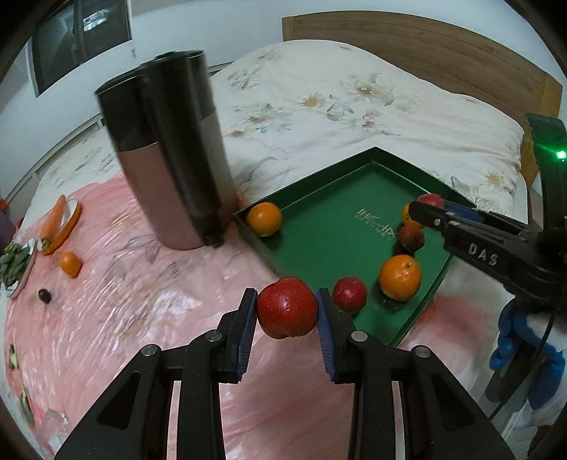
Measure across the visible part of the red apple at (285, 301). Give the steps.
Real span ≈ 3.1 cm
Endpoints: (282, 277), (291, 337)
Apparent span = √((291 - 282)² + (337 - 277)²) = 61 px
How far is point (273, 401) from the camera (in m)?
0.136
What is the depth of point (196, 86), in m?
0.157
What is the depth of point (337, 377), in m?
0.063
